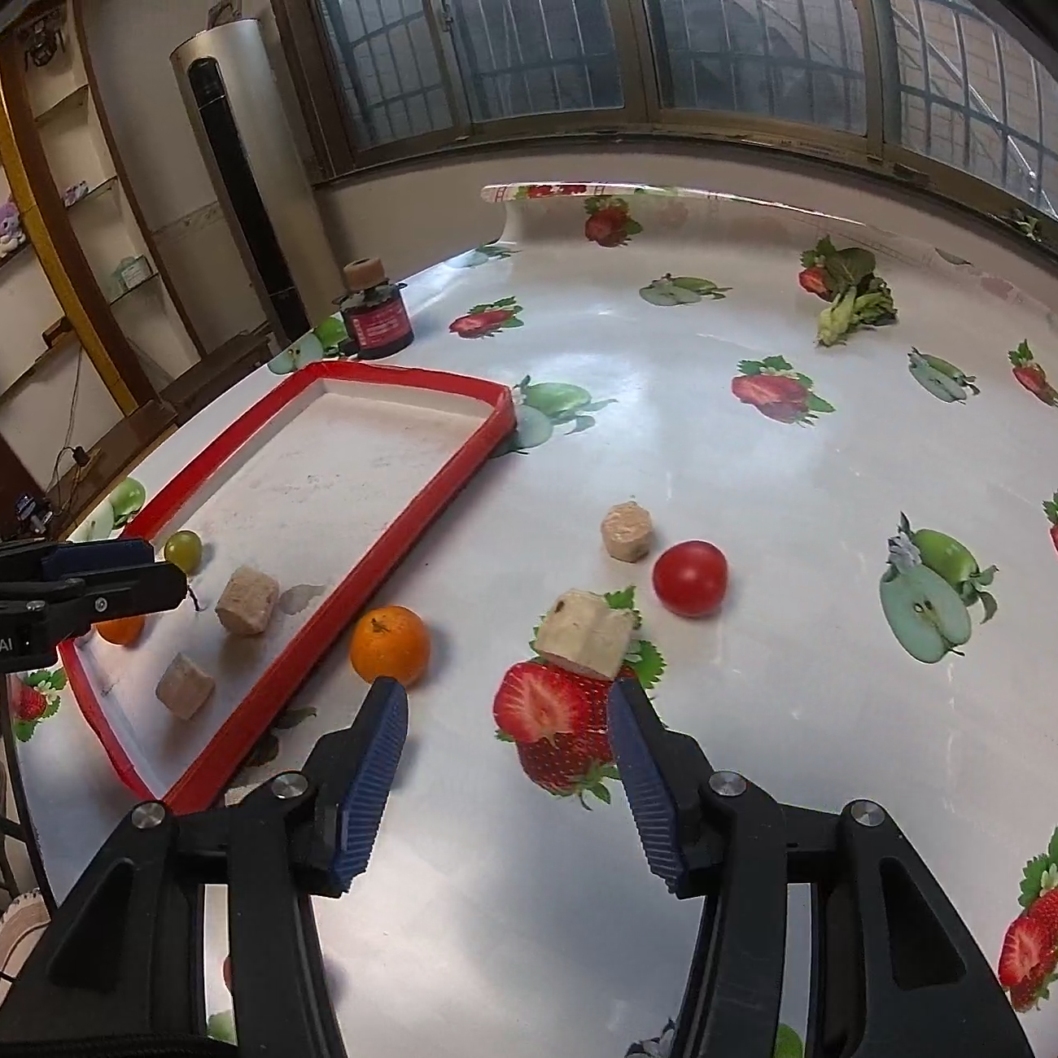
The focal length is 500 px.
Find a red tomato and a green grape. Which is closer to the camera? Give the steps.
Red tomato: pixel (688, 576), depth ~ 19.4 cm
Green grape: pixel (184, 548), depth ~ 27.2 cm
Compare the depths: 19.4 < 27.2
Closer: red tomato
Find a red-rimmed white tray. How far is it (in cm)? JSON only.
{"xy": [408, 536], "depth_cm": 24.8}
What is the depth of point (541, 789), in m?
0.17
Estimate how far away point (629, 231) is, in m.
0.50
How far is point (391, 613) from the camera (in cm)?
20.5
